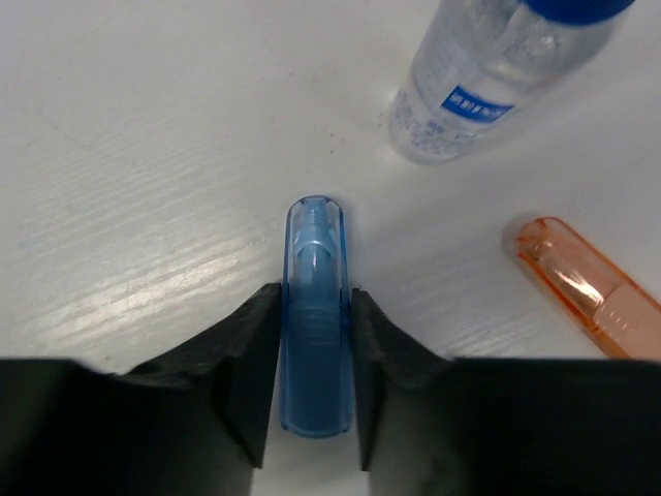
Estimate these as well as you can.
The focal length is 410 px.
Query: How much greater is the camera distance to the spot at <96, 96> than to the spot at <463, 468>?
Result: 120 mm
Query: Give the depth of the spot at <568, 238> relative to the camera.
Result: 144 mm
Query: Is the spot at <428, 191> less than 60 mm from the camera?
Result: no
